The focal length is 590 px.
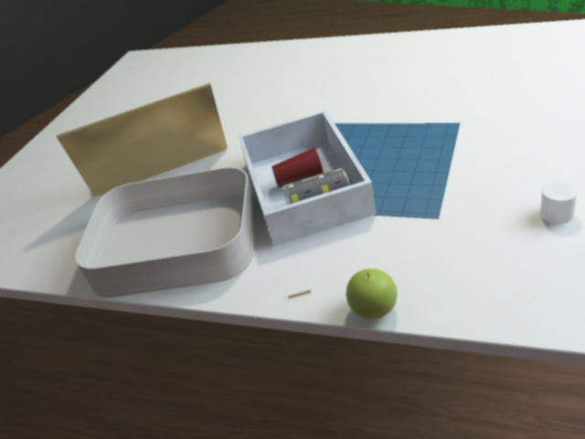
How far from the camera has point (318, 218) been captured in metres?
1.067

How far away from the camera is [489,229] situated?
100.6cm

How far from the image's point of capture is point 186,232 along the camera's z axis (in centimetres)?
116.5

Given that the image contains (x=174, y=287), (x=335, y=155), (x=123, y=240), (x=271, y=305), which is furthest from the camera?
(x=335, y=155)

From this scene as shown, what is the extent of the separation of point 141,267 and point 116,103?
2.803 feet

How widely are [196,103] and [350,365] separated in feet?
2.636

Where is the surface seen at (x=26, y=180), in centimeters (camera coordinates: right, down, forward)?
(-66.4, -9.7, 146.8)

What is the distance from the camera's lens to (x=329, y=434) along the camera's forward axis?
1431 millimetres

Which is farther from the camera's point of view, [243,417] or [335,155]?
[243,417]

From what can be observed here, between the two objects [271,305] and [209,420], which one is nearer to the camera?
[271,305]

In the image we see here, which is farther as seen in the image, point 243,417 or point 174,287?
point 243,417

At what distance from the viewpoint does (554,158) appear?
111.7 cm

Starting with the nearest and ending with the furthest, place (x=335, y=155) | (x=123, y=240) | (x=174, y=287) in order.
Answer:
1. (x=174, y=287)
2. (x=123, y=240)
3. (x=335, y=155)

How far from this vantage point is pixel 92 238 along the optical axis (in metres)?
1.136

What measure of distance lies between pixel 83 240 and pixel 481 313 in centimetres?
71.5

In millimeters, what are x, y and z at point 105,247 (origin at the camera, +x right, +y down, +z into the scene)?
(-376, 56, 1182)

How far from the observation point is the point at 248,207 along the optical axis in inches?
43.35

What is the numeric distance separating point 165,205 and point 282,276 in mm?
364

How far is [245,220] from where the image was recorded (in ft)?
3.471

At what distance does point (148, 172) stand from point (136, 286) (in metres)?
0.379

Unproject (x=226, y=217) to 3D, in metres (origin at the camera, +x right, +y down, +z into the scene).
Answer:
(-0.133, -0.005, 1.179)

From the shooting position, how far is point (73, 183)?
141.1 cm

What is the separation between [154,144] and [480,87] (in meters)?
0.760
